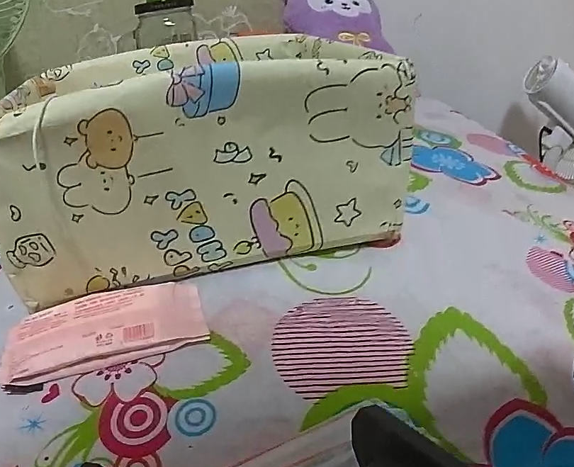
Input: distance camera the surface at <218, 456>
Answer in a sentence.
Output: The distance from the camera to the surface at <218, 456> is 12.5 centimeters.
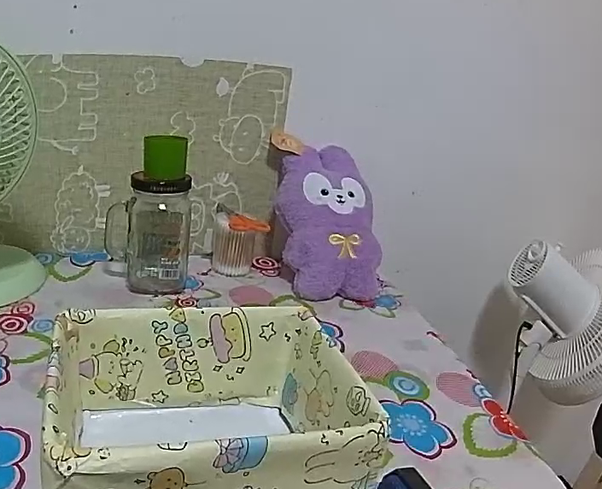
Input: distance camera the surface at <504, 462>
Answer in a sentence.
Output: The distance from the camera to the surface at <504, 462> is 42.2 centimeters.
